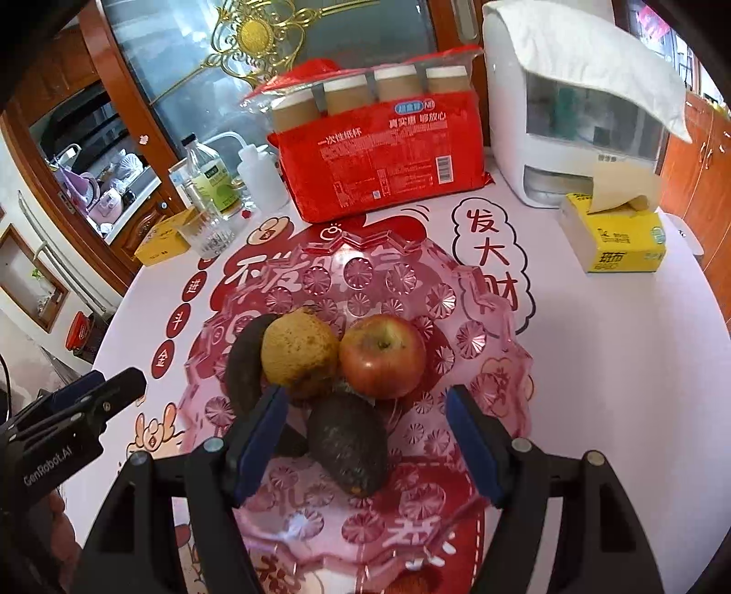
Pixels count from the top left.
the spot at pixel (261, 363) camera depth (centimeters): 21
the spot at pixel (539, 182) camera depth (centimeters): 28
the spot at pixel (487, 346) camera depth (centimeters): 18
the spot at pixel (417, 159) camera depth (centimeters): 32
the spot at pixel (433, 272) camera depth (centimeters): 23
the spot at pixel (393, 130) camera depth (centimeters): 29
